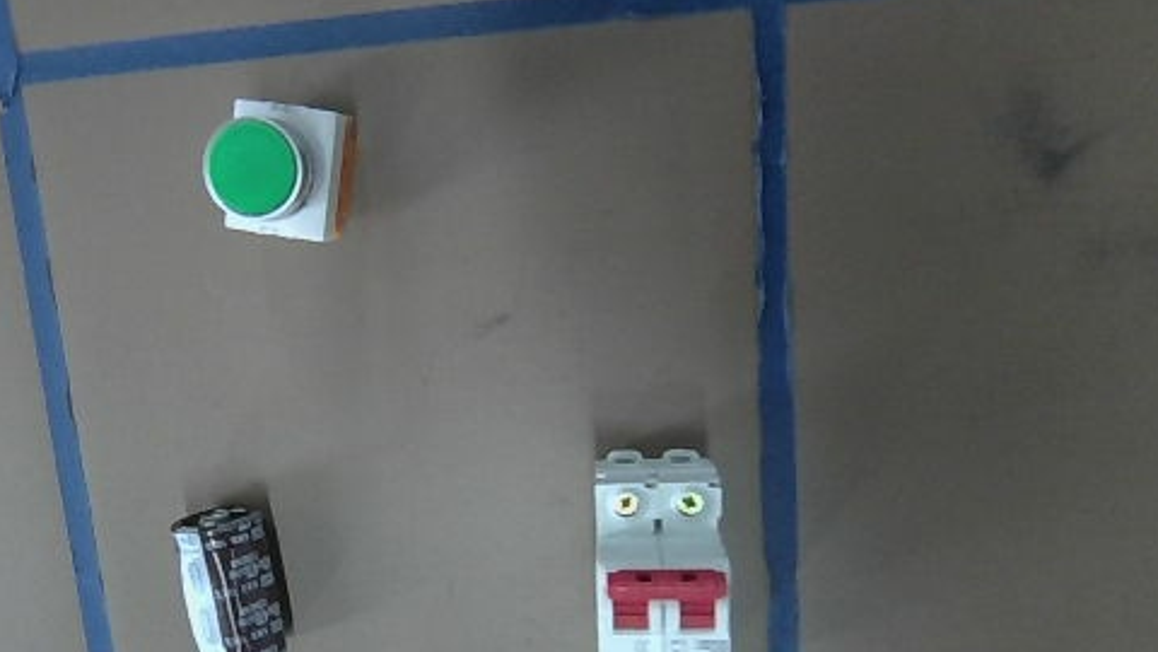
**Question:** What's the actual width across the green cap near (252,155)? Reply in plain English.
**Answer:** The estimated width of the green cap near (252,155) is 0.026 m.

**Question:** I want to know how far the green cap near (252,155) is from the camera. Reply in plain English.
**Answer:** As far as I can tell, the green cap near (252,155) is 0.294 m from the camera.

